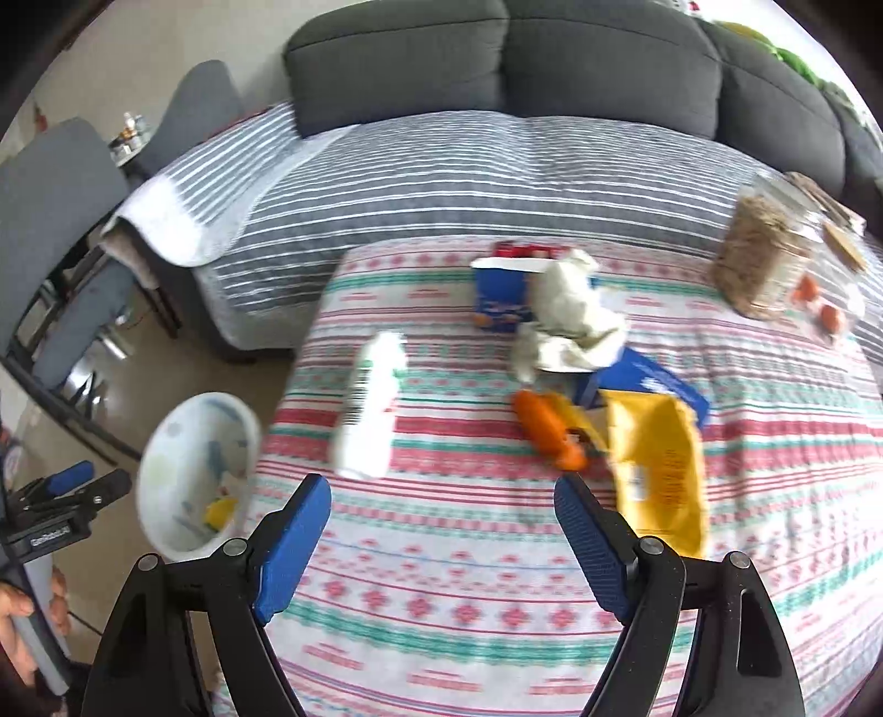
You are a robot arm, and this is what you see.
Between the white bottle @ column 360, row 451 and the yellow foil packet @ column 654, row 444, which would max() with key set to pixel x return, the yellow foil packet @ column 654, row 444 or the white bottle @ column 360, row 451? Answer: the yellow foil packet
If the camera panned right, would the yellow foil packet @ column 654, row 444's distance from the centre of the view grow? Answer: no
